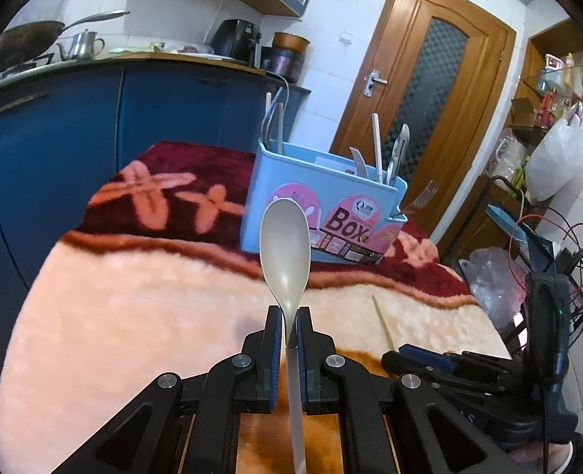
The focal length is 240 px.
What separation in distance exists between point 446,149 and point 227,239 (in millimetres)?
1485

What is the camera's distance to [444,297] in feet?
0.95

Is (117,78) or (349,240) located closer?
(349,240)

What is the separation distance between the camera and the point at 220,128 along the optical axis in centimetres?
88.2

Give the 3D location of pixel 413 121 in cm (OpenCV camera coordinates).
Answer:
(71.9, -69.4, 119.5)

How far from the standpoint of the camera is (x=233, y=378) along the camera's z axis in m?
0.07

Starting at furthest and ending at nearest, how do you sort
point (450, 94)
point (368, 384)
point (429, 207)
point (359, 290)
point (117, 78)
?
point (429, 207)
point (450, 94)
point (117, 78)
point (359, 290)
point (368, 384)

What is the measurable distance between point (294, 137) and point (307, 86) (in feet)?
1.24

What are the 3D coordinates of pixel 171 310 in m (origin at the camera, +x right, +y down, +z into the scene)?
(-0.093, 0.056, 0.165)

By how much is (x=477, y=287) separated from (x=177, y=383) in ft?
1.94

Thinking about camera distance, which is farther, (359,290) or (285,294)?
(359,290)

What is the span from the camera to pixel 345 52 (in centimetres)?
117.8

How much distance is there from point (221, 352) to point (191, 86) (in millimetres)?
779

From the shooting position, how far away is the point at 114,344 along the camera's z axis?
0.12 meters

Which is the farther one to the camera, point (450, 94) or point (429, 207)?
point (429, 207)

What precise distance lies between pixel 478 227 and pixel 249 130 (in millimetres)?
1085

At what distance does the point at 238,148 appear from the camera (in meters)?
1.10

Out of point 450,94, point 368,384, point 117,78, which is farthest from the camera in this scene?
point 450,94

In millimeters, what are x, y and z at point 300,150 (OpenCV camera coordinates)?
(10, -96, 257)

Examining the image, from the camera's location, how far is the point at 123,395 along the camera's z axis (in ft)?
0.33

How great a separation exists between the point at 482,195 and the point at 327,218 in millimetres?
614

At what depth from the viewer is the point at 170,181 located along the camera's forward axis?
1.038ft

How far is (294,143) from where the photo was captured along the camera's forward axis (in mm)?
1595
